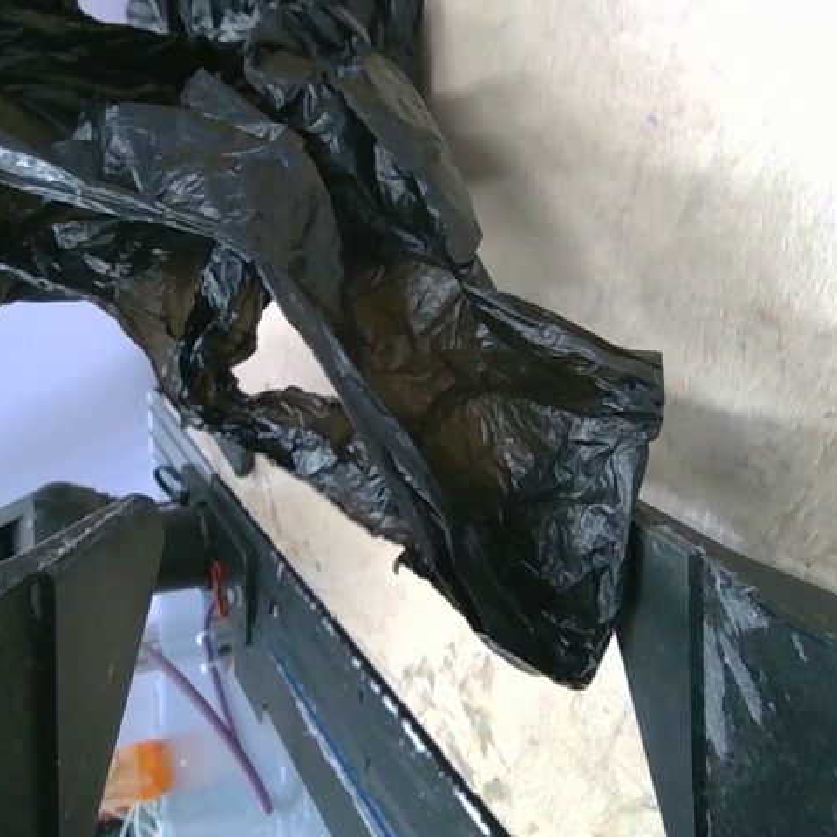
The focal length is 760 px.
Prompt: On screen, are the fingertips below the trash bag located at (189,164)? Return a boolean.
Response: true

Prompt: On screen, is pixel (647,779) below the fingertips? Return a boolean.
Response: true

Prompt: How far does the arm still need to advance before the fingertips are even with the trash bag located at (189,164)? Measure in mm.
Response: about 56 mm

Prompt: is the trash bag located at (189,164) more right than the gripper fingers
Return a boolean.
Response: false

